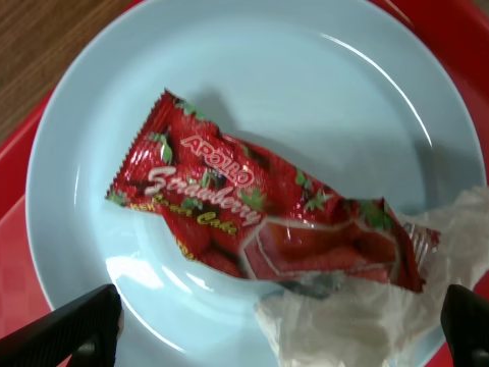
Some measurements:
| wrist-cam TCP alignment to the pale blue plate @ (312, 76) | Right 1 cm, up 5 cm. |
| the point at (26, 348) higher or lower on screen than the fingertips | Lower. |
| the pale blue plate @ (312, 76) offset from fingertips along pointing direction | 8 cm. |
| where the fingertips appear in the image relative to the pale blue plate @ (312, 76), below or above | Below. |
